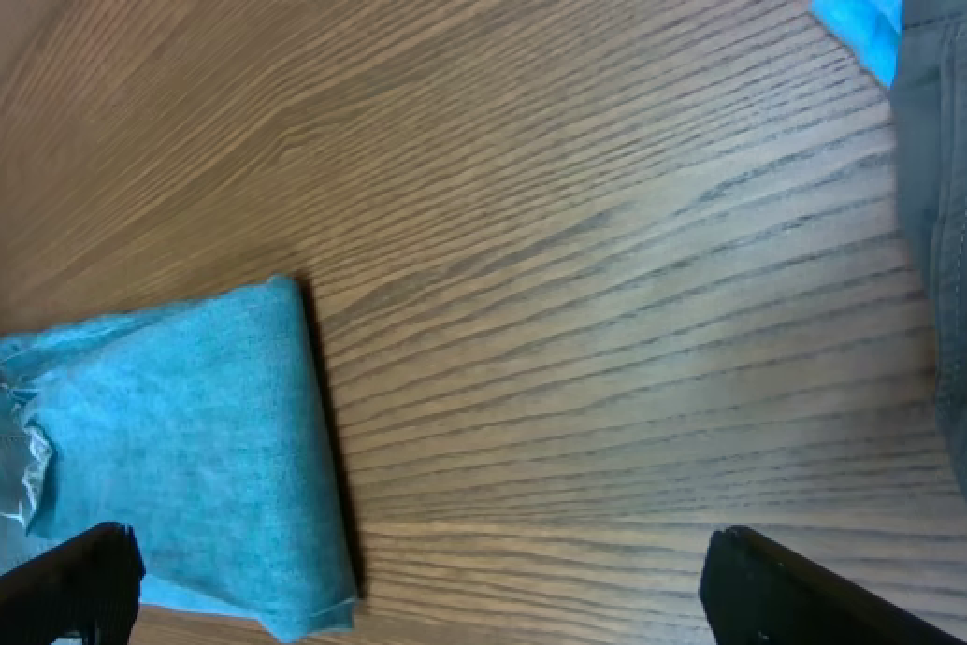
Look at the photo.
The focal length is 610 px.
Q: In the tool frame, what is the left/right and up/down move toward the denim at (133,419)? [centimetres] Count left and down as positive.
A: [+19.4, +14.8]
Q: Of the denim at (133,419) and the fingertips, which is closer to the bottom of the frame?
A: the fingertips
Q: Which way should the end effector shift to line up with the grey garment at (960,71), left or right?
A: right
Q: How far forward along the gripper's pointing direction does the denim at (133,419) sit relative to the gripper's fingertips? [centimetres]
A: 27.0
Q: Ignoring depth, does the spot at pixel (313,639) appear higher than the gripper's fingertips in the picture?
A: no
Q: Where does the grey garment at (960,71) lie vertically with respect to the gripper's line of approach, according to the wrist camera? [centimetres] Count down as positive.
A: -6.8
